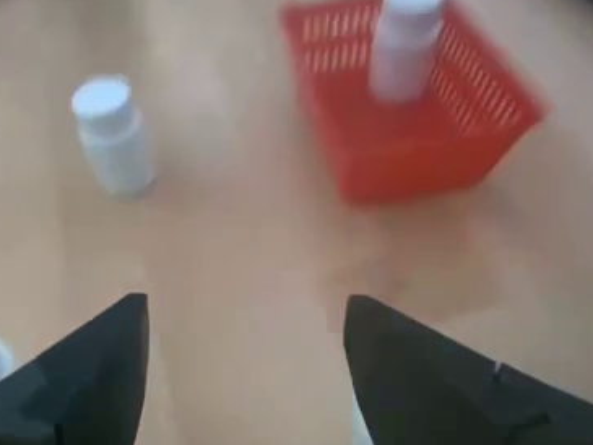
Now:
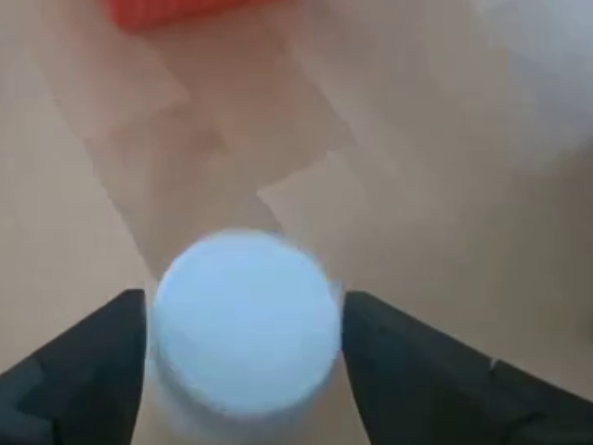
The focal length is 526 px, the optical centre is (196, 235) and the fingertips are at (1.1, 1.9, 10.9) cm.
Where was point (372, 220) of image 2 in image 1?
[524, 355]
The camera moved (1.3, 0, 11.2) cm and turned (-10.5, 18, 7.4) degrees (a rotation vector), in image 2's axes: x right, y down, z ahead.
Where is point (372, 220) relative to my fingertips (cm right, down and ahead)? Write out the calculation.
Same point in image 1: (524, 355)
Lens distortion: small
With the camera's turn undone = (524, 355) rotated by (10.5, -18, -7.4) degrees = (328, 220)
Parallax in x = 328 − 372 = -44 px
Pixels from centre = 328 − 196 = 132 px
Depth = (focal length × move right − pixels from centre × move ahead) / parallax = (526 × 1.3 − 132 × 11.2) / (-44) = (683.8 − 1478.4) / (-44) = -794.6 / (-44) = 18.1 cm
Right of the camera = (x − centre x) × depth / focal length = (372 − 196) × 18.1 / 526 = 6.1 cm
Down from the camera = (y − centre y) × depth / focal length = (220 − 235) × 18.1 / 526 = -0.5 cm
From the fingertips = (right, down, depth) − fingertips = (6.1, -0.5, 18.1) − (1.1, 1.9, 10.9) = (5.0, -2.4, 7.2) cm
Between the fingers? no
